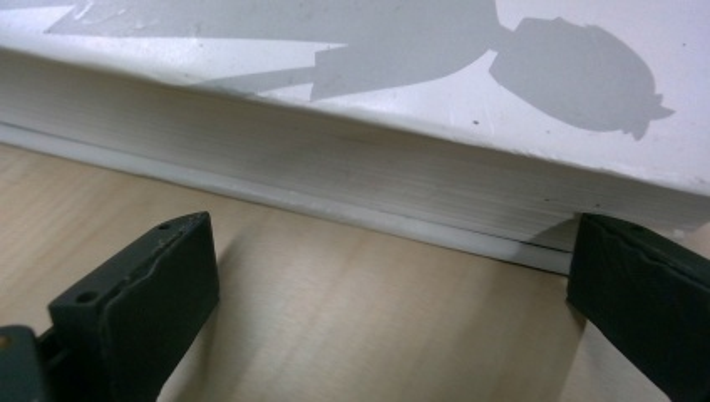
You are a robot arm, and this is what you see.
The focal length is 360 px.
Query: How far back from the lens is the thick white book at (335, 158)?
Result: 0.093m
Query: In this picture, how far from the camera is the wooden counter at (352, 309)?
Result: 0.097m
Query: Depth estimate for the surface at (183, 240), please.
Result: 0.073m
